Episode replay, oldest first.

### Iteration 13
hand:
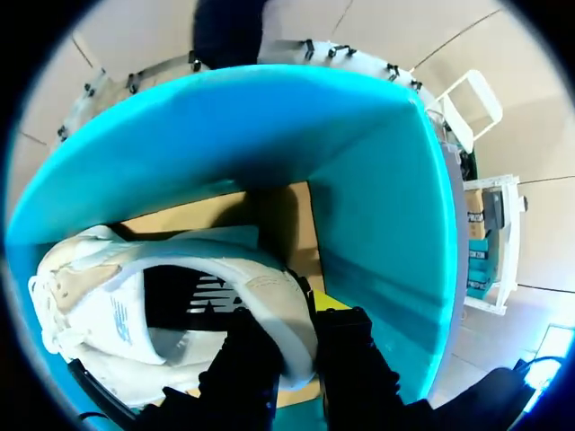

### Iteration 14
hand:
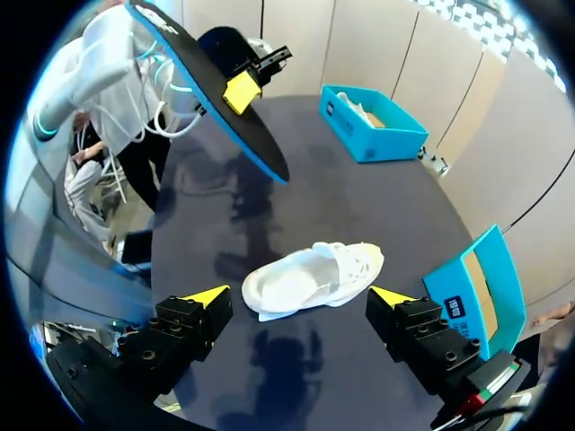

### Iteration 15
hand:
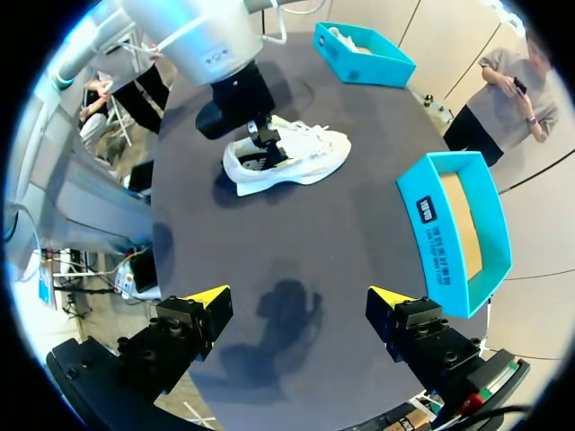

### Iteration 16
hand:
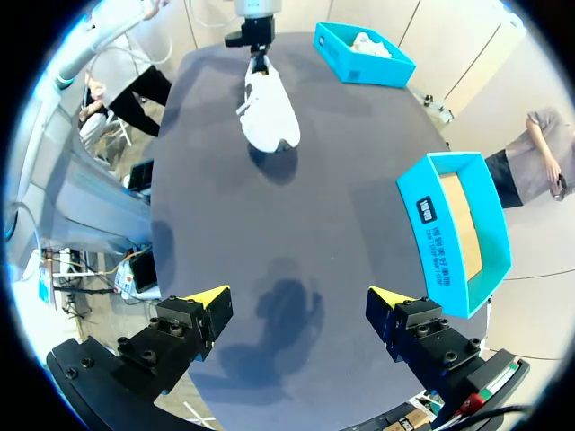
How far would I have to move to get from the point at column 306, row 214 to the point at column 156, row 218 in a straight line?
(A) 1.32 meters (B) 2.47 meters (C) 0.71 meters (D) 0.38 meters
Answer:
(D) 0.38 meters
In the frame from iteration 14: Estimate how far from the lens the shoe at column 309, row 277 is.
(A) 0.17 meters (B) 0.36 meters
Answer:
(B) 0.36 meters
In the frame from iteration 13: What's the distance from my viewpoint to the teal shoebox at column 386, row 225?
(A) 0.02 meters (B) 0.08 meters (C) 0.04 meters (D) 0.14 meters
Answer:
(B) 0.08 meters
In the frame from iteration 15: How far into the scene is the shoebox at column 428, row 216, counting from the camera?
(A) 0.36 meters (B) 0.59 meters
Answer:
(A) 0.36 meters
